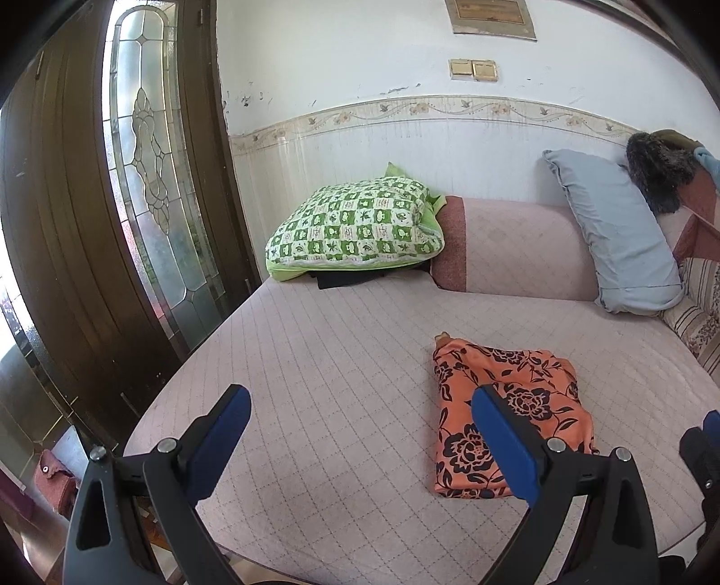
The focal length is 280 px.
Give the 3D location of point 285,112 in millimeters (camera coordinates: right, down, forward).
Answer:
(-328, -870, 974)

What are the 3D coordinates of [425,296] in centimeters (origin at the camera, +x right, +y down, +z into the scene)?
(19.3, -3.1, 79.2)

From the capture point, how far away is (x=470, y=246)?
31.10 inches

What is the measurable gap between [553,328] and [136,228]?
1275 millimetres

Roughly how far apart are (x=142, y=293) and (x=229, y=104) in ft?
3.15

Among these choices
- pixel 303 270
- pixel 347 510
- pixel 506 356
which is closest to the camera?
pixel 347 510

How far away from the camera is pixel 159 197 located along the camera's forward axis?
0.72 m

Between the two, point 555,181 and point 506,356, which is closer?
point 506,356

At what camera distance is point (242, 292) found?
119.4 centimetres

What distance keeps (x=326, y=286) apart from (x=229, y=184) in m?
0.68

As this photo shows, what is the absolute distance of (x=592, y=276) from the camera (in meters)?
0.64

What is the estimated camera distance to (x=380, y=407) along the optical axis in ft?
1.62

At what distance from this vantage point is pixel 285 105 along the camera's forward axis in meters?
0.95

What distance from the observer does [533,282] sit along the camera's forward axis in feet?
2.40

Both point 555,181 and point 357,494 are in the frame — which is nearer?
point 357,494

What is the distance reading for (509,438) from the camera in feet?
0.25

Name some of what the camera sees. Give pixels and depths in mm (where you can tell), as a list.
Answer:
- bed [324, 360]: 622 mm
- leaded glass panel [149, 189]
- dark wooden door [59, 252]

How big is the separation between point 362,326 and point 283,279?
16.27 inches
